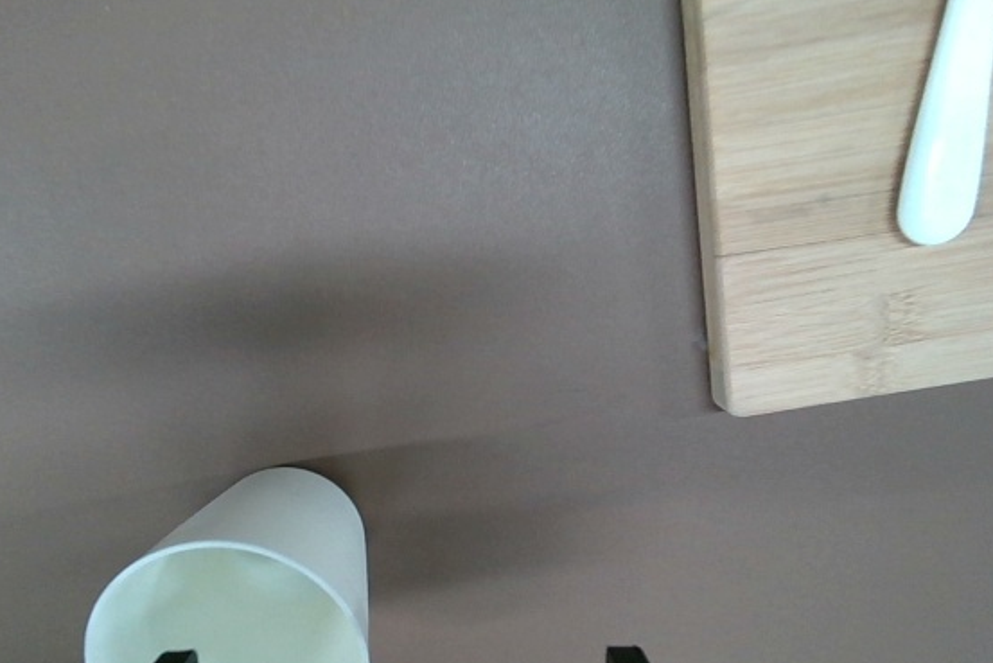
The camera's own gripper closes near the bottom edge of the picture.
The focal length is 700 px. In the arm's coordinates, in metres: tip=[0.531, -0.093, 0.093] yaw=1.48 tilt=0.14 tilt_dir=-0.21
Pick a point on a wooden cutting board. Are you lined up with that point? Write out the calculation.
Wooden cutting board: at (828, 308)
Where the gripper would land: (419, 499)
Gap right in the image ≈ 0.136 m
Gap up in the image ≈ 0.071 m
Image right, in the arm's axes = (cos(yaw), sin(yaw)) = (cos(1.48), sin(1.48)) = (0.091, 0.996)
Image up, in the arm's axes = (-sin(yaw), cos(yaw)) = (-0.996, 0.091)
Move = gap right · image right + gap up · image up = 0.136 · (0.091, 0.996) + 0.071 · (-0.996, 0.091) = (-0.058, 0.142) m
Goal = tip + move = (0.531, -0.093) + (-0.058, 0.142) = (0.473, 0.049) m
Distance to move = √((-0.058)² + 0.142²) = 0.153 m
Lined up (within 0.02 m)? 0.153 ≥ 0.02, so no
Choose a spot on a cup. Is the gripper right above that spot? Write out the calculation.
Cup: at (257, 583)
Where the gripper would land: (419, 499)
Gap right in the image ≈ -0.060 m
Gap up in the image ≈ -0.028 m
Image right, in the arm's axes = (cos(yaw), sin(yaw)) = (cos(1.48), sin(1.48)) = (0.091, 0.996)
Image up, in the arm's axes = (-sin(yaw), cos(yaw)) = (-0.996, 0.091)
Move = gap right · image right + gap up · image up = -0.060 · (0.091, 0.996) + (-0.028) · (-0.996, 0.091) = (0.022, -0.062) m
Goal = tip + move = (0.531, -0.093) + (0.022, -0.062) = (0.553, -0.155) m
Distance to move = √(0.022² + (-0.062)²) = 0.066 m
Lined up (within 0.02 m)? 0.066 ≥ 0.02, so no
